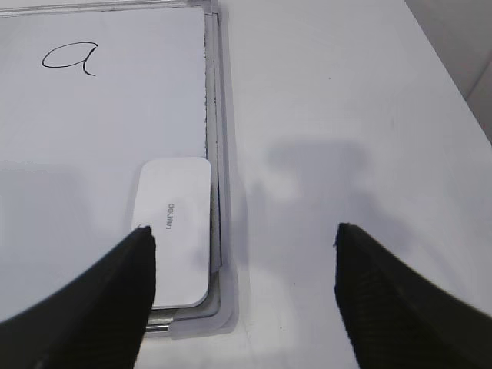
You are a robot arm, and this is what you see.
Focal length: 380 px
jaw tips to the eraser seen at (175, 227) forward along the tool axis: 0.151 m.
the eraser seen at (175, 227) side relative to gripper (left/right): Left.
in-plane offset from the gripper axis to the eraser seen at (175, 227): 0.051 m left, 0.088 m down.
